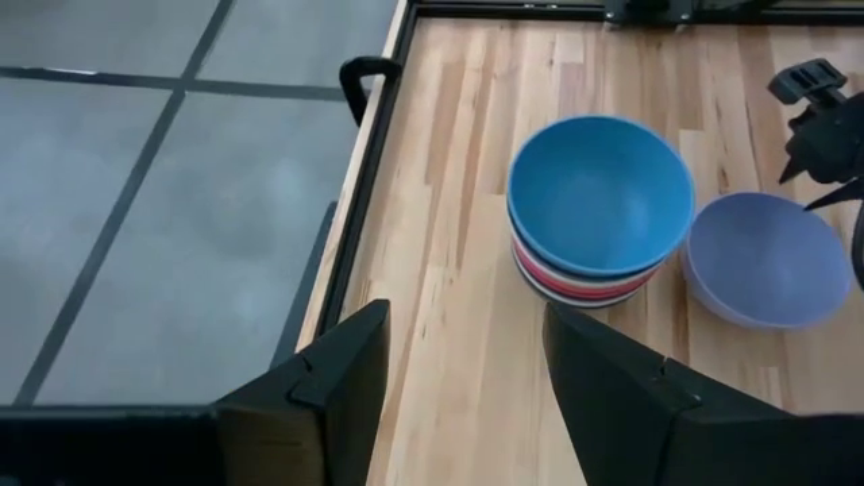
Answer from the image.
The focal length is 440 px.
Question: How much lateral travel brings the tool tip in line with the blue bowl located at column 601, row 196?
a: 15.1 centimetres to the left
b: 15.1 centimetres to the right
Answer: b

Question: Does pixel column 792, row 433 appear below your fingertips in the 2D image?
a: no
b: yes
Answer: b

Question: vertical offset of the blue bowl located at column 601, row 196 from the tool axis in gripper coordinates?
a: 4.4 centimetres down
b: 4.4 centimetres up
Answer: a

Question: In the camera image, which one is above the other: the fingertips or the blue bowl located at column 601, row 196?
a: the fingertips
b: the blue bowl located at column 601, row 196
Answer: b

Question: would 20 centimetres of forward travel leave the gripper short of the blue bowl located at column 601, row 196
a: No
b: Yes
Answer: b

